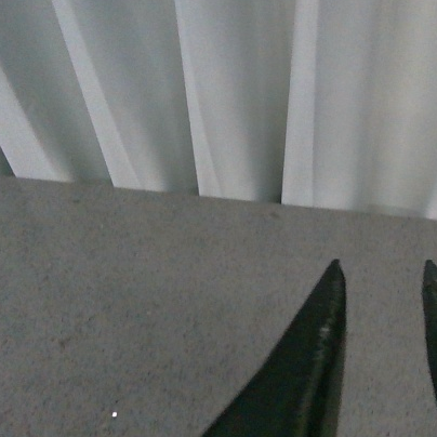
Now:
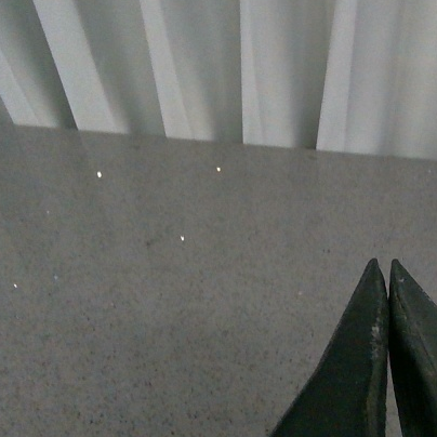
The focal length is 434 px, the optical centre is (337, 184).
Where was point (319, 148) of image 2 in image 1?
[284, 202]
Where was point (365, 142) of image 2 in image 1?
[336, 197]
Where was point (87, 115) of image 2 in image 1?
[23, 163]
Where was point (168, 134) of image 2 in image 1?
[115, 184]
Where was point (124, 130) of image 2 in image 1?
[66, 179]
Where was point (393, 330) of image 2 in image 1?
on the gripper
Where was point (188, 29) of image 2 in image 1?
[125, 71]
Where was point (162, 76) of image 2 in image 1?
[100, 122]
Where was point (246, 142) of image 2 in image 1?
[202, 194]
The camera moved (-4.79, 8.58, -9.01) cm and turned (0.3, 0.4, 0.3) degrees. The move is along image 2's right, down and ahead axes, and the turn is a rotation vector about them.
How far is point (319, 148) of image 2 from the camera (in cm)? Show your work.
Match in image 1: (284, 202)
Lens distortion: small
With the camera's turn undone = (284, 202) rotated by (-0.3, -0.4, -0.3) degrees = (281, 205)
Parallax in y = 205 − 148 = 57 px
Pixels from centre = 205 − 184 = 21 px
Depth = (focal length × move down − pixels from centre × move ahead) ÷ parallax = (434 × 8.58 − 21 × (-9.01)) ÷ 57 = (3723.72 − (-189.21)) ÷ 57 = 3912.93 ÷ 57 = 68.6 cm
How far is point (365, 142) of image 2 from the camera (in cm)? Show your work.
Match in image 1: (336, 197)
Lens distortion: small
With the camera's turn undone = (336, 197) rotated by (-0.3, -0.4, -0.3) degrees = (333, 199)
Parallax in y = 199 − 142 = 57 px
Pixels from centre = 199 − 184 = 15 px
Depth = (focal length × move down − pixels from centre × move ahead) ÷ parallax = (434 × 8.58 − 15 × (-9.01)) ÷ 57 = (3723.72 − (-135.15)) ÷ 57 = 3858.87 ÷ 57 = 67.7 cm
